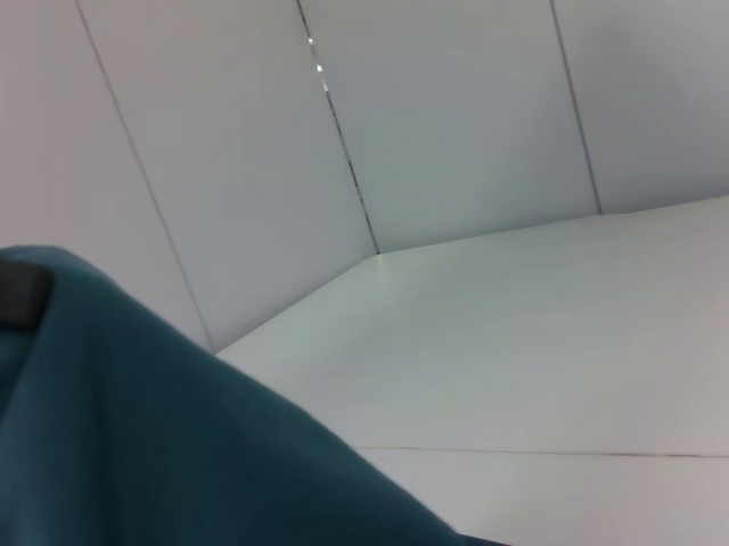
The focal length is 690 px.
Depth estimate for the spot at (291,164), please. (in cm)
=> 107.2 cm
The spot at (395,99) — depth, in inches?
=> 42.5 in
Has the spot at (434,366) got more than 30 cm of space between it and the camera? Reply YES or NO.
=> YES
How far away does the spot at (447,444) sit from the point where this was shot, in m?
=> 0.470 m
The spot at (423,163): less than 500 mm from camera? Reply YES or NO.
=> NO
